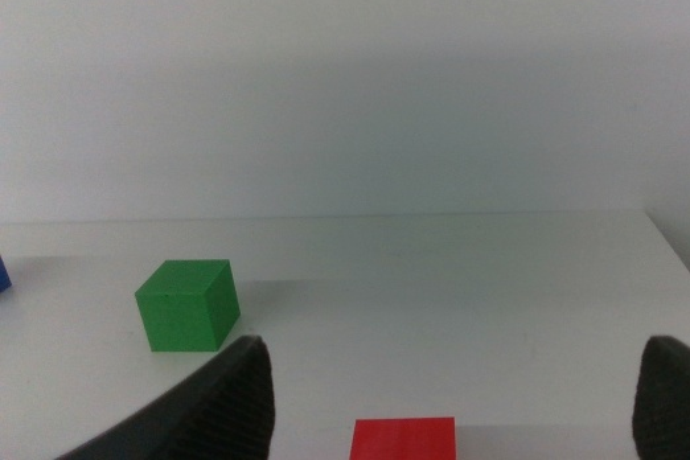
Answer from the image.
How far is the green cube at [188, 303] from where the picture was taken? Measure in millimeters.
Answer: 431 mm
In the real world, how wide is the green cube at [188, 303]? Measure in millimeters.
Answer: 71 mm
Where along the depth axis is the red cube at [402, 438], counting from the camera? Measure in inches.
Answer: 11.5 in
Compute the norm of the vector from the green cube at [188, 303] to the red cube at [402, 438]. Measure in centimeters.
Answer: 21.6 cm
